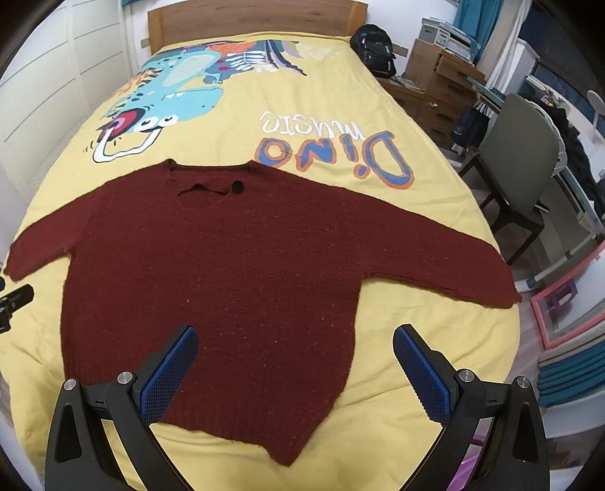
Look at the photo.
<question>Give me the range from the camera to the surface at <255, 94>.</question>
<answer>621 mm</answer>
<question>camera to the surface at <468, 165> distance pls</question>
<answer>934 mm</answer>
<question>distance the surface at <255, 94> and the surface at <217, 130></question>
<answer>265 mm</answer>
